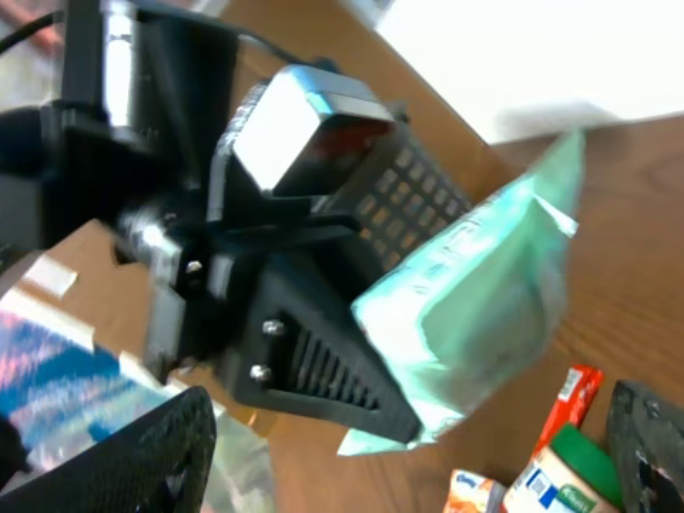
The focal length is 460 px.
finger-to-pale green wipes packet located at 458,315 gap: 3.5 cm
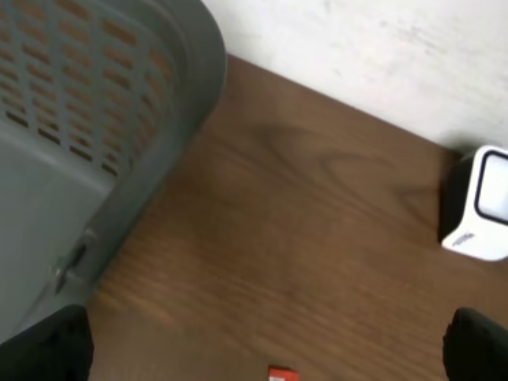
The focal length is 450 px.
finger-to-grey perforated plastic basket located at 25,54 gap: 36.7 cm
